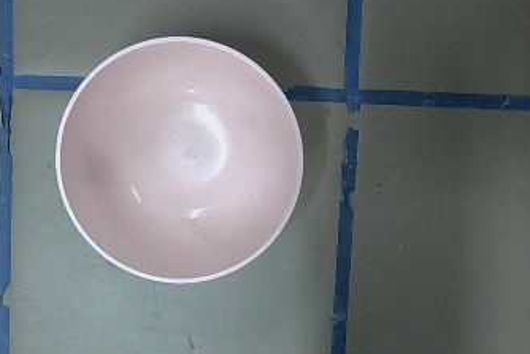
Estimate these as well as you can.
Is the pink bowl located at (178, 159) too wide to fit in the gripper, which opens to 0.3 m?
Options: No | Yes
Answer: No
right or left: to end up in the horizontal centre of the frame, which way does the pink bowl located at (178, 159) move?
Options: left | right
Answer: right
